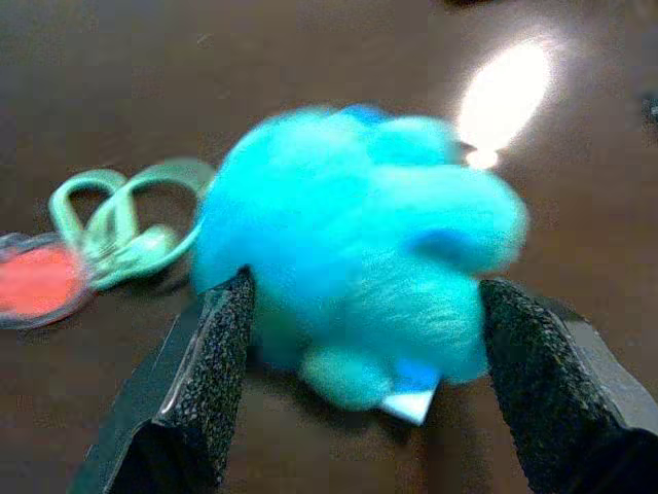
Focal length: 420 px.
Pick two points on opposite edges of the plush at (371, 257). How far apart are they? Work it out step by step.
Physical size ≈ 7.7 cm
Edge pixels: (199, 209), (478, 288)
Apparent size = √((478 − 199)² + (288 − 209)²) = 290 px
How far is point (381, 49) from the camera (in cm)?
18.9
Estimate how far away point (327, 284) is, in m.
0.098
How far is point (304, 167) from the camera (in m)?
0.102
